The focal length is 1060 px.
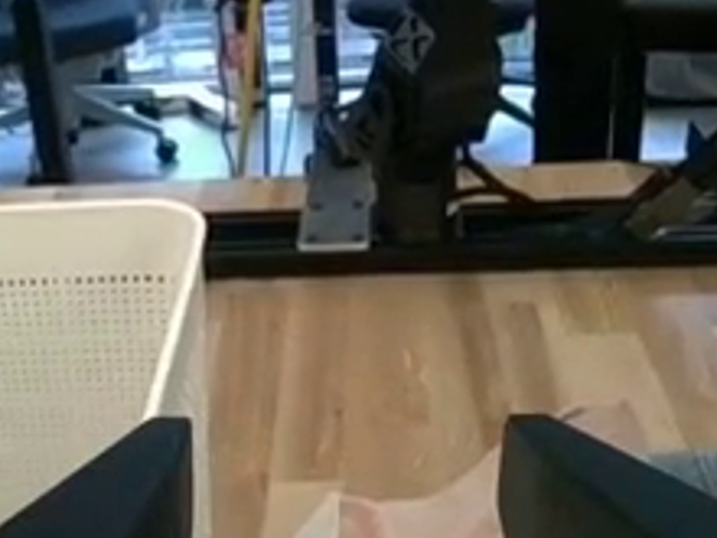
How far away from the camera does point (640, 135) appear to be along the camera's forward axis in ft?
3.477

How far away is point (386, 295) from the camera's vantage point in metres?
0.732

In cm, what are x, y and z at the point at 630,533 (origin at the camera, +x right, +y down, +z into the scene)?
(1.9, 1.9, 7.9)

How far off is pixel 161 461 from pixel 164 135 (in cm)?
278.1

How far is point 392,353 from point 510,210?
0.187 m

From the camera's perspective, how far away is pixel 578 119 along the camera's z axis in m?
1.056

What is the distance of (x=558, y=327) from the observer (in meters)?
0.686

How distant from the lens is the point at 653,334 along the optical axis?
675 mm

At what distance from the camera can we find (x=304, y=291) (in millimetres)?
737

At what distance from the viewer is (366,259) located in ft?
2.462

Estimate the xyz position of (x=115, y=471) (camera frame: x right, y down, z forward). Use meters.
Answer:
(-0.021, 0.017, 0.088)

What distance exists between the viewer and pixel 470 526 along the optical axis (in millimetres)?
525

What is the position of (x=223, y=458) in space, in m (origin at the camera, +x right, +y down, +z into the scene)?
(-0.077, 0.105, 0.581)

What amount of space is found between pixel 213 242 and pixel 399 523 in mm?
311

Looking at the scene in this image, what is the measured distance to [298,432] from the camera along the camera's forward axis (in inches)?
23.51

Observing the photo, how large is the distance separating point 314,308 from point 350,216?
9.7 cm
